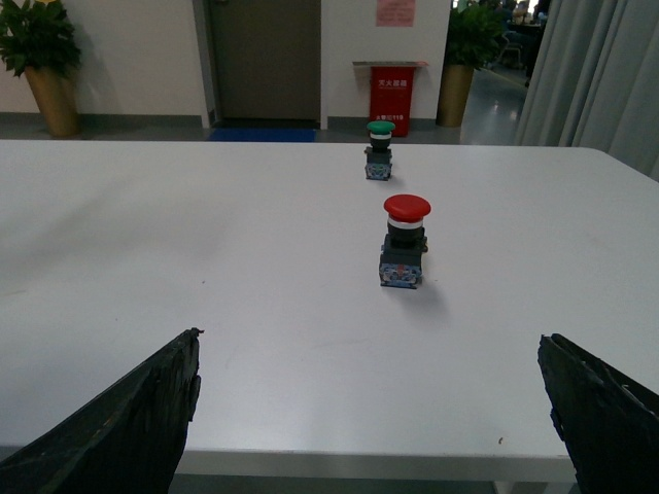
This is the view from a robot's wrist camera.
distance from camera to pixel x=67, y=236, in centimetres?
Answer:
44.3 centimetres
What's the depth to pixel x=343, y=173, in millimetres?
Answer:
600 millimetres
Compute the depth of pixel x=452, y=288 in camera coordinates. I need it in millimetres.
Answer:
366 millimetres
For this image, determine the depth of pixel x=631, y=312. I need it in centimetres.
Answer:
34.2 centimetres
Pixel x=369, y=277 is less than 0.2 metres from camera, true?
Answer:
no
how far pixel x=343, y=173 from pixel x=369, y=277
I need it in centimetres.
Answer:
26.0 centimetres
